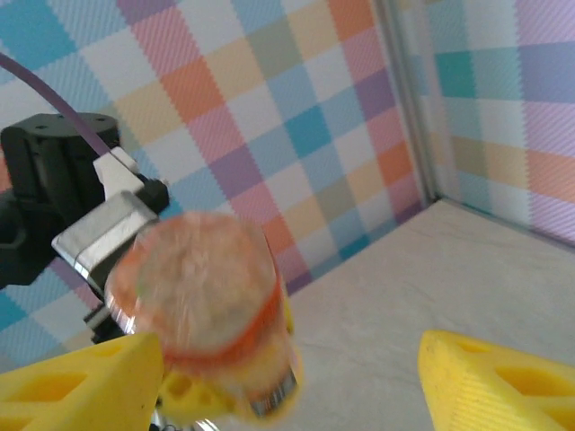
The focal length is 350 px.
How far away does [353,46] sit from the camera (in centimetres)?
71.0

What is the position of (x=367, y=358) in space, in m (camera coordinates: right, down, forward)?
(0.141, 0.238, 0.590)

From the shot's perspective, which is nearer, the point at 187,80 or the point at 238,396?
the point at 238,396

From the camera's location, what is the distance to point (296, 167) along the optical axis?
75.9 cm

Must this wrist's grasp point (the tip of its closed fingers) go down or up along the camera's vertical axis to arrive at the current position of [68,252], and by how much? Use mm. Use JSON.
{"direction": "up", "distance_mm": 19}

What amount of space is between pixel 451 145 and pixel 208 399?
0.760 meters

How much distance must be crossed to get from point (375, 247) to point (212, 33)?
1.812 ft

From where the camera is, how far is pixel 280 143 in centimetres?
72.6

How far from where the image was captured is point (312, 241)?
84.2cm

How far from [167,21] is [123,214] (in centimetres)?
53.9

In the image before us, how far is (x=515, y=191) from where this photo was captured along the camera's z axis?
67.6 centimetres

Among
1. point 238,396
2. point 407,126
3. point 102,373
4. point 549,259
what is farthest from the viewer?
point 407,126

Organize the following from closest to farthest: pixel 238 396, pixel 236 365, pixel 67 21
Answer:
pixel 236 365 < pixel 238 396 < pixel 67 21

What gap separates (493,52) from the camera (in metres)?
0.564

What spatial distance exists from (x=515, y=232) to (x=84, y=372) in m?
0.787

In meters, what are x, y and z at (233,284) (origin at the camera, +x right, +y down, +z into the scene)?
(-0.017, 0.023, 0.121)

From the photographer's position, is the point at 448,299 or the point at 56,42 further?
the point at 448,299

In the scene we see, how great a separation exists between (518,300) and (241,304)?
23.79 inches

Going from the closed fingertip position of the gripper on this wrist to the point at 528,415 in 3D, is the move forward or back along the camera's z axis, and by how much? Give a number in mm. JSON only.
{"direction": "back", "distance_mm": 39}

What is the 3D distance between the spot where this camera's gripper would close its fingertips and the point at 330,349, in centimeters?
58.6

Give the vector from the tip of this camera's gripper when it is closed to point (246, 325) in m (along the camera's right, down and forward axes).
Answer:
(-0.014, 0.002, 0.026)

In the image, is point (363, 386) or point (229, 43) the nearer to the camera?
point (363, 386)

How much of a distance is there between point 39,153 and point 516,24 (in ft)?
2.042

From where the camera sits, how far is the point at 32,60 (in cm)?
53.7

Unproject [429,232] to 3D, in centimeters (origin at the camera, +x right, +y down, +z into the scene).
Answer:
(32.4, 3.4, 78.2)

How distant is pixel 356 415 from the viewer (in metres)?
0.521

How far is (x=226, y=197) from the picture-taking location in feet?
2.375
